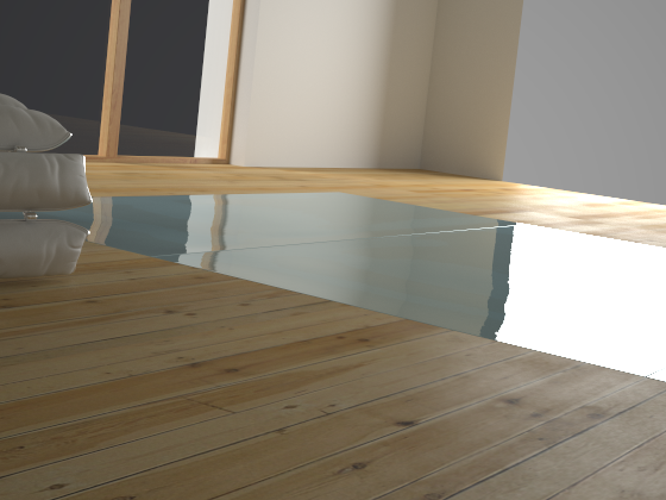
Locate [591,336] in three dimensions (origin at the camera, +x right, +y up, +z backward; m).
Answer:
(0.62, -0.21, -2.51)

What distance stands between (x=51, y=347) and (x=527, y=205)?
14.4ft

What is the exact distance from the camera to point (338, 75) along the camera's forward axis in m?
7.25

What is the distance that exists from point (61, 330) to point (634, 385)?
3.68 feet

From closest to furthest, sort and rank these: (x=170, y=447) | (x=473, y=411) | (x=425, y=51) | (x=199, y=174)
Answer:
(x=170, y=447) < (x=473, y=411) < (x=199, y=174) < (x=425, y=51)

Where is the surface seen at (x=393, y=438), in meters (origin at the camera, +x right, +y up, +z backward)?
(0.09, -0.28, -1.61)

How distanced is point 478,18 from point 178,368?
21.4 feet

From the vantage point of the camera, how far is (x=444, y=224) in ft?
15.0

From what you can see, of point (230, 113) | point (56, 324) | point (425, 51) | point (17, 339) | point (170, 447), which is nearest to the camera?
point (170, 447)

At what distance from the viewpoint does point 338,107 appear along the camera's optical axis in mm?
7312

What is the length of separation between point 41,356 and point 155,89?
4.42m

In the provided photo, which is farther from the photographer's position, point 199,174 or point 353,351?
point 199,174

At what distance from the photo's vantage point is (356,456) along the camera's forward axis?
1.52 meters

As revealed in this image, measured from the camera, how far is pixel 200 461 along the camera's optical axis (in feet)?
4.72

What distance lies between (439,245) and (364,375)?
1.94m

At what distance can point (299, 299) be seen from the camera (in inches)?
102

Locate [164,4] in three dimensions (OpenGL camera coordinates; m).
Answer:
(-0.97, 1.42, -6.05)

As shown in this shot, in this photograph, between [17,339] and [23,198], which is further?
[23,198]

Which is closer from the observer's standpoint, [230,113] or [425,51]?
[230,113]

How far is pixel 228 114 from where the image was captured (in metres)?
6.63

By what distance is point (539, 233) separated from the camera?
4583mm

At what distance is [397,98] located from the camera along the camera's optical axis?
311 inches

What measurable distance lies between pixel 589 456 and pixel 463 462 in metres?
0.22
